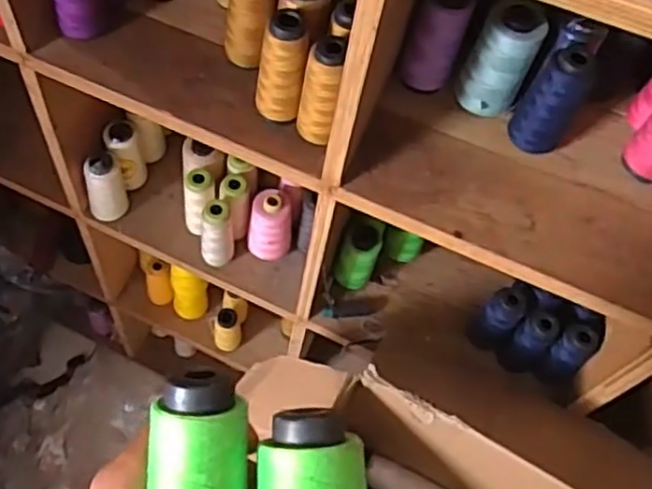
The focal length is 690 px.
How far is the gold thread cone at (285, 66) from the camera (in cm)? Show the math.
Endpoints: (291, 9), (271, 121)
Real size ≈ 10.3 cm
Apparent size = √((291 − 271)² + (121 − 9)²) = 114 px
Distance = focal length × real size ÷ apparent size = 690 × 10.3 ÷ 114 = 62.3 cm
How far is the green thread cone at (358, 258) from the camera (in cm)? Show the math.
Endpoints: (370, 218), (346, 289)
Real size ≈ 9.5 cm
Apparent size = √((370 − 346)² + (289 − 218)²) = 75 px
Distance = focal length × real size ÷ apparent size = 690 × 9.5 ÷ 75 = 87.4 cm
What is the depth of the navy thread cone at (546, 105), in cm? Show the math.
Endpoints: (581, 47), (523, 152)
Real size ≈ 10.9 cm
Apparent size = √((581 − 523)² + (152 − 47)²) = 120 px
Distance = focal length × real size ÷ apparent size = 690 × 10.9 ÷ 120 = 62.7 cm
